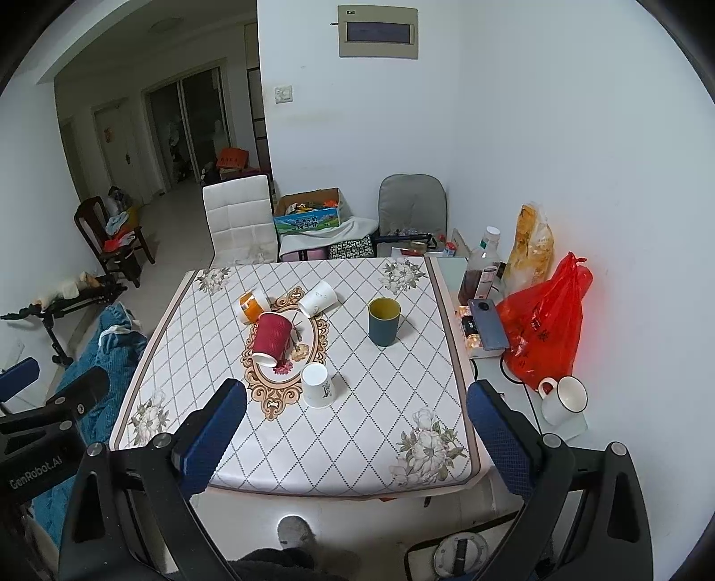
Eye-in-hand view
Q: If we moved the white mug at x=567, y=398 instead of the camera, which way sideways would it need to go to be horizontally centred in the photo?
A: left
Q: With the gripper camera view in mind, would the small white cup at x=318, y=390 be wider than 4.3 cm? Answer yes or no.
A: yes
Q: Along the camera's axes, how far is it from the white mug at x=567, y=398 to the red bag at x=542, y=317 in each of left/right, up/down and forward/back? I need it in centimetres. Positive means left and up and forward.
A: +7.2, +18.0, +3.9
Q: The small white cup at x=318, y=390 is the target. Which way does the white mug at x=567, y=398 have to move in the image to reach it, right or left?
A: left
